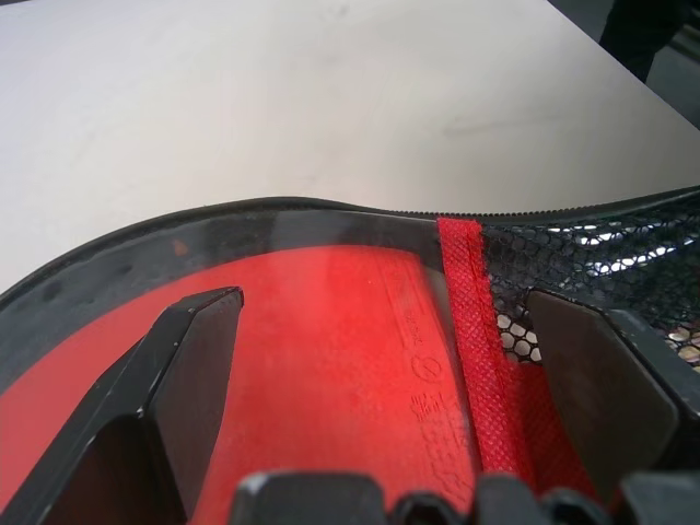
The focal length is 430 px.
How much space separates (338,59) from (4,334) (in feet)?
0.721

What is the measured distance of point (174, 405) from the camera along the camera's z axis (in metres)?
0.066

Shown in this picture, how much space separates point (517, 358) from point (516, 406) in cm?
1.3

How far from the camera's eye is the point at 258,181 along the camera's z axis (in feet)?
0.633

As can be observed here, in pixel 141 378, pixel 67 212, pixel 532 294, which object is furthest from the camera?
pixel 67 212

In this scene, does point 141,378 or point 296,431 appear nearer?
point 141,378

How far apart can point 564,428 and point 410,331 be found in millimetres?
41

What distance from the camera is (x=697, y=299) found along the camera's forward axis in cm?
10.7

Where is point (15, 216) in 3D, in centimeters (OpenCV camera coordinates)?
(-16.0, -2.4, 20.3)

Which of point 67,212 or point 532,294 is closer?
point 532,294

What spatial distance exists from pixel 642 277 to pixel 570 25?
0.686 feet

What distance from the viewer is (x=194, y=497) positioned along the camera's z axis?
0.071 meters

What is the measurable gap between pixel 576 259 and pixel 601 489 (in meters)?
0.057

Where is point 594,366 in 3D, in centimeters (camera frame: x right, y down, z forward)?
(4.4, 1.8, 7.6)

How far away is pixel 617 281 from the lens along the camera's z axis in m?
0.109

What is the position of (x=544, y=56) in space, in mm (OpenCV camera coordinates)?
(106, -115, 232)

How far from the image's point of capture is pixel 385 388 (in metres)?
0.107

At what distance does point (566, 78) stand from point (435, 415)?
19.4 cm

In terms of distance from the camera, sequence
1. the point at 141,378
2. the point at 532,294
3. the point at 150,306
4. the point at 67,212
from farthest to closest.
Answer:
1. the point at 67,212
2. the point at 150,306
3. the point at 532,294
4. the point at 141,378

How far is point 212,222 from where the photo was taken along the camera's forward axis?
0.143 m

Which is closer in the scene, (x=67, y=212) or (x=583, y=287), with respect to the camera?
(x=583, y=287)

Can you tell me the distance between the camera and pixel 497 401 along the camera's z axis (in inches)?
3.97

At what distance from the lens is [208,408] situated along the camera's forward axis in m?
0.081
